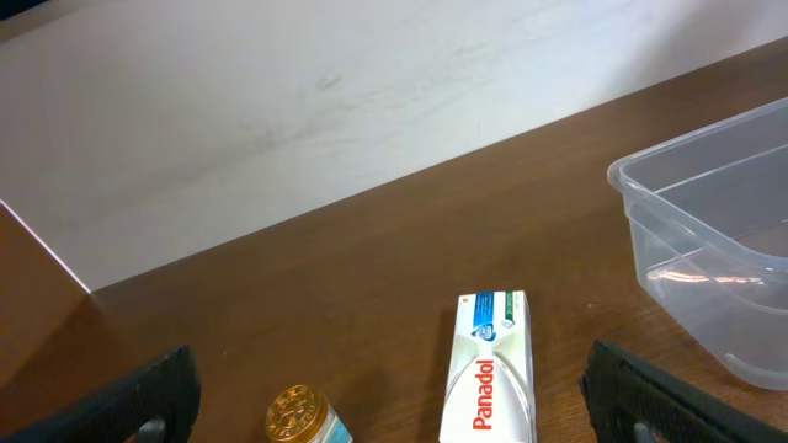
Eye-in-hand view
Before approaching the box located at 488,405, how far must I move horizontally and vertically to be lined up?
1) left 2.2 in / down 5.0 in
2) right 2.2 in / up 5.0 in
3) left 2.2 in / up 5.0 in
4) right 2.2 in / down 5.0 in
4) right 2.2 in / down 5.0 in
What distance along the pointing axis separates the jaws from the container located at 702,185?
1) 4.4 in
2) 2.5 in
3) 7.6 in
3) 7.6 in
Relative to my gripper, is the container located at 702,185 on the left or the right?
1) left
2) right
2) right
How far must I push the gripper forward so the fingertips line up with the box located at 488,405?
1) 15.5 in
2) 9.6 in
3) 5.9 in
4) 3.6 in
4) 3.6 in
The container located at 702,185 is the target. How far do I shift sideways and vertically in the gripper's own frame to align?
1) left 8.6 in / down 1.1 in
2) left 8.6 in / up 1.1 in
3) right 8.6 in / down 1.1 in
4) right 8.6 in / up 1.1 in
3) right 8.6 in / down 1.1 in
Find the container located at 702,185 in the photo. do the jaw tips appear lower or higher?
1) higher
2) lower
2) lower
